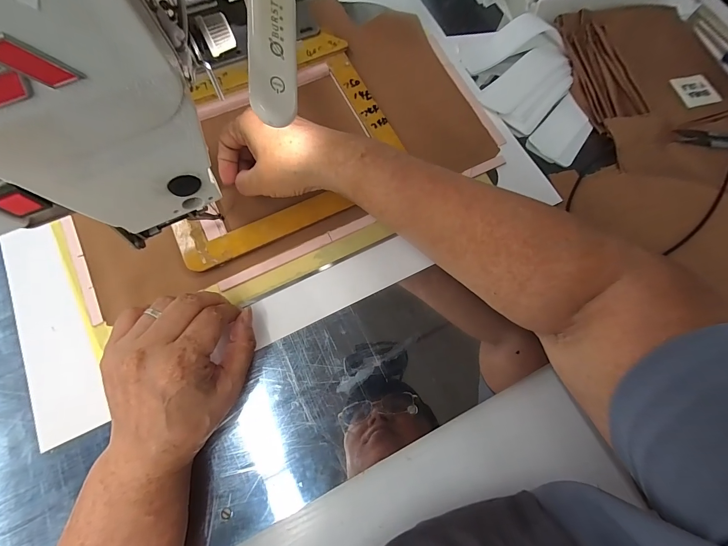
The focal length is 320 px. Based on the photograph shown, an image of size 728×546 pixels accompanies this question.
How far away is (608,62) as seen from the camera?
354 millimetres

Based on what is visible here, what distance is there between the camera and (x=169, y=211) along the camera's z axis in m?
0.214

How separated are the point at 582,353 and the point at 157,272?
1.116 ft

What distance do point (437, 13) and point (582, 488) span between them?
494 mm

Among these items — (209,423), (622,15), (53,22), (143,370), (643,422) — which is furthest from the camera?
(622,15)

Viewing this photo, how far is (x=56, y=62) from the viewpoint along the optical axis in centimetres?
11.0

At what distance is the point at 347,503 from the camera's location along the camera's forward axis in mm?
263

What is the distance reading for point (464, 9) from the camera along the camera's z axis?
396 mm

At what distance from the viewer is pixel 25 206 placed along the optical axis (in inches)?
6.35

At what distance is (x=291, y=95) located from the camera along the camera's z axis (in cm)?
19.4

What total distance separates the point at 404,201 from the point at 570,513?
0.723 feet

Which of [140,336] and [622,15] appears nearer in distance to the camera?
[140,336]

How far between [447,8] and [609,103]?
0.735 feet

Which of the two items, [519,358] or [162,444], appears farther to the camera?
[519,358]

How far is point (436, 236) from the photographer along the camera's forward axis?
0.229 metres

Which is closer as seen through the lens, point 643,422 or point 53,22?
point 53,22

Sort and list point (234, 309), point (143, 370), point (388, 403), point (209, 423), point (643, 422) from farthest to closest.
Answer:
1. point (388, 403)
2. point (234, 309)
3. point (209, 423)
4. point (143, 370)
5. point (643, 422)

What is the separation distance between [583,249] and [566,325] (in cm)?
5.4

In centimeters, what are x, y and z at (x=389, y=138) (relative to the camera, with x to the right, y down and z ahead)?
(2.7, -14.1, 33.0)

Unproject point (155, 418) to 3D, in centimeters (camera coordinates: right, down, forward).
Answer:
(-13.4, 9.3, 20.7)

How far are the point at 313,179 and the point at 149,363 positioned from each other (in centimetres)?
16.2

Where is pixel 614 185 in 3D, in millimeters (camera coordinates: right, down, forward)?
(257, -90, 325)

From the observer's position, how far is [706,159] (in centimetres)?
32.1
